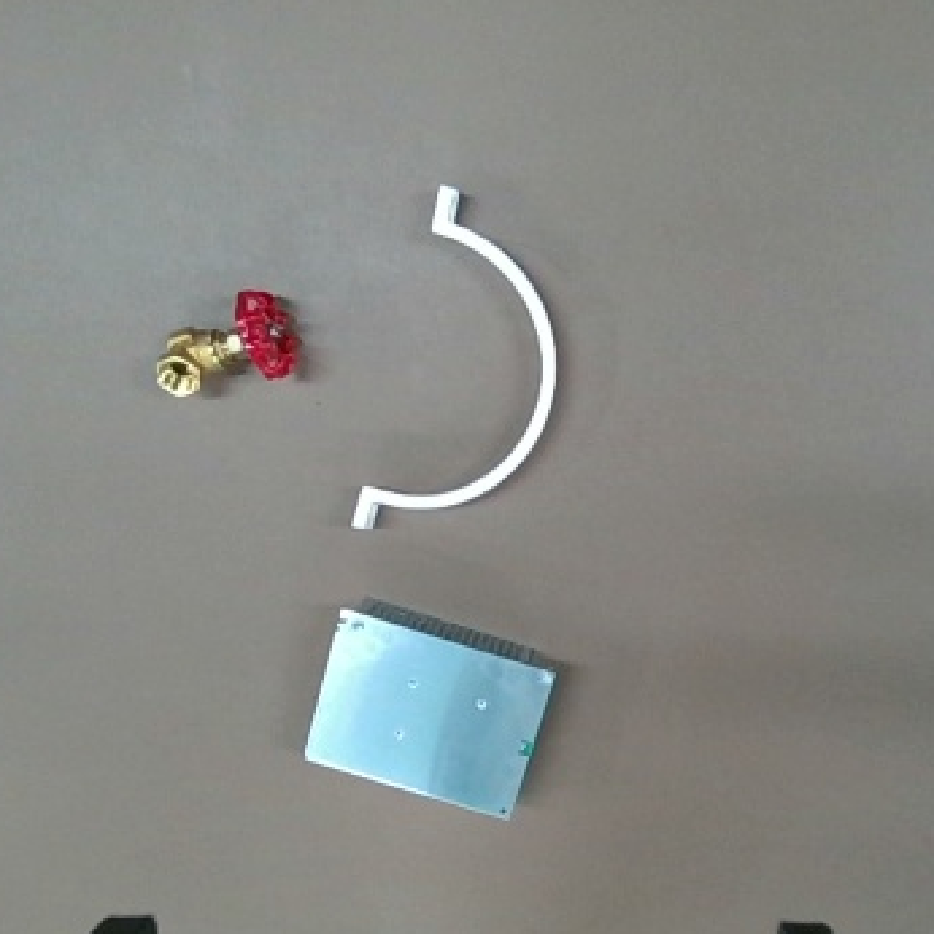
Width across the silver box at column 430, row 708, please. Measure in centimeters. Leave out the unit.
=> 12.9
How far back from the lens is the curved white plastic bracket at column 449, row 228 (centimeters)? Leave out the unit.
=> 57.1
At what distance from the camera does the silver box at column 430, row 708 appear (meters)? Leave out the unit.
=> 0.616
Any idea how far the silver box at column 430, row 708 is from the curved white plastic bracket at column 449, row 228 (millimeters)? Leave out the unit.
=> 272
